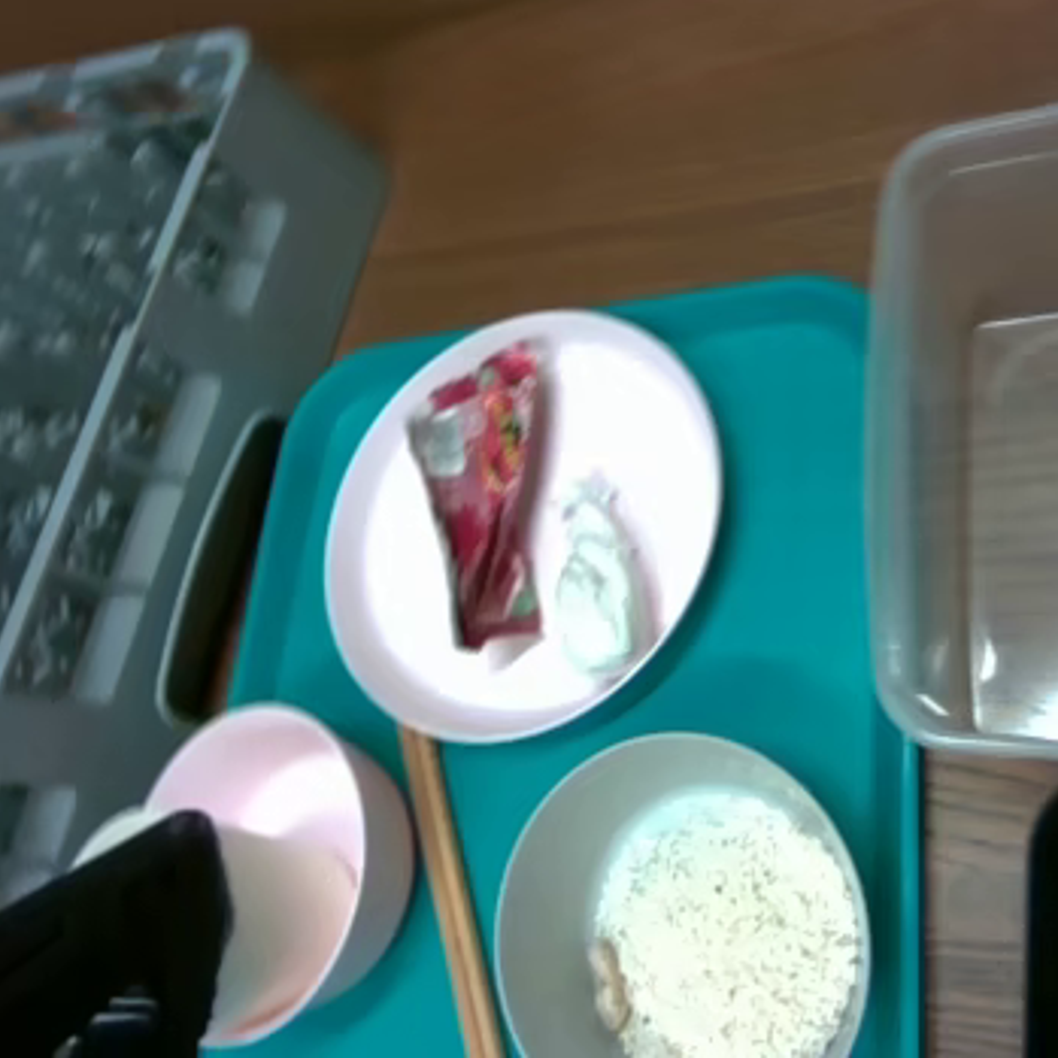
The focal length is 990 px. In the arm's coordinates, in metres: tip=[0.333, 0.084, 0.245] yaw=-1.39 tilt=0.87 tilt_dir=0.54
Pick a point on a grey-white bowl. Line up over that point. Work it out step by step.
Grey-white bowl: at (674, 765)
Where the gripper would land: (953, 886)
Offset right in the image ≈ -0.084 m
Offset up in the image ≈ 0.038 m
Image right, in the arm's axes = (cos(yaw), sin(yaw)) = (cos(-1.39), sin(-1.39)) = (0.180, -0.984)
Image up, in the arm's axes = (-sin(yaw), cos(yaw)) = (0.984, 0.180)
Move = offset right × image right + offset up × image up = -0.084 × (0.180, -0.984) + 0.038 × (0.984, 0.180) = (0.022, 0.089) m
Goal = tip + move = (0.333, 0.084) + (0.022, 0.089) = (0.355, 0.173) m
Length of the move = √(0.022² + 0.089²) = 0.092 m
Already lined up (within 0.02 m)? 0.092 ≥ 0.02, so no
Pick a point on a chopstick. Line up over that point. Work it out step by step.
Chopstick: at (419, 750)
Where the gripper would land: (953, 886)
Offset right in the image ≈ -0.206 m
Offset up in the image ≈ 0.051 m
Image right, in the arm's axes = (cos(yaw), sin(yaw)) = (cos(-1.39), sin(-1.39)) = (0.180, -0.984)
Image up, in the arm's axes = (-sin(yaw), cos(yaw)) = (0.984, 0.180)
Move = offset right × image right + offset up × image up = -0.206 × (0.180, -0.984) + 0.051 × (0.984, 0.180) = (0.013, 0.212) m
Goal = tip + move = (0.333, 0.084) + (0.013, 0.212) = (0.346, 0.296) m
Length of the move = √(0.013² + 0.212²) = 0.212 m
Already lined up (within 0.02 m)? 0.212 ≥ 0.02, so no
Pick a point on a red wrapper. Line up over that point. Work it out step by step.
Red wrapper: at (471, 435)
Where the gripper would land: (953, 886)
Offset right in the image ≈ -0.185 m
Offset up in the image ≈ 0.184 m
Image right, in the arm's axes = (cos(yaw), sin(yaw)) = (cos(-1.39), sin(-1.39)) = (0.180, -0.984)
Image up, in the arm's axes = (-sin(yaw), cos(yaw)) = (0.984, 0.180)
Move = offset right × image right + offset up × image up = -0.185 × (0.180, -0.984) + 0.184 × (0.984, 0.180) = (0.148, 0.215) m
Goal = tip + move = (0.333, 0.084) + (0.148, 0.215) = (0.481, 0.299) m
Length of the move = √(0.148² + 0.215²) = 0.261 m
Already lined up (within 0.02 m)? 0.261 ≥ 0.02, so no
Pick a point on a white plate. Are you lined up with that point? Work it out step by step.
White plate: at (629, 431)
Where the gripper would land: (953, 886)
Offset right in the image ≈ -0.114 m
Offset up in the image ≈ 0.177 m
Image right, in the arm's axes = (cos(yaw), sin(yaw)) = (cos(-1.39), sin(-1.39)) = (0.180, -0.984)
Image up, in the arm's axes = (-sin(yaw), cos(yaw)) = (0.984, 0.180)
Move = offset right × image right + offset up × image up = -0.114 × (0.180, -0.984) + 0.177 × (0.984, 0.180) = (0.154, 0.144) m
Goal = tip + move = (0.333, 0.084) + (0.154, 0.144) = (0.487, 0.228) m
Length of the move = √(0.154² + 0.144²) = 0.211 m
Lined up (within 0.02 m)? 0.211 ≥ 0.02, so no
